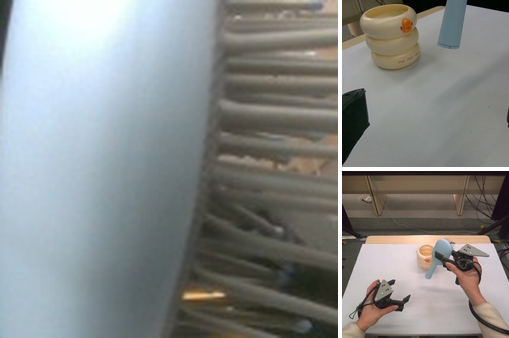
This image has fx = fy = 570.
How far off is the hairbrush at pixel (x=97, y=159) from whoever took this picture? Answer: Approximately 5.6 centimeters
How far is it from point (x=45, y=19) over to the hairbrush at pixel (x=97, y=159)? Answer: Approximately 1.7 centimeters
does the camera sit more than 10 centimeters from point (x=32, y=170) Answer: No
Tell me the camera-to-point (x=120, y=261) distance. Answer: Approximately 5.8 centimeters
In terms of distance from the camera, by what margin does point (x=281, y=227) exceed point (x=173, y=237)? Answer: Approximately 2.3 centimeters
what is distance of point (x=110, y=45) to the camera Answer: Approximately 5.5 centimeters
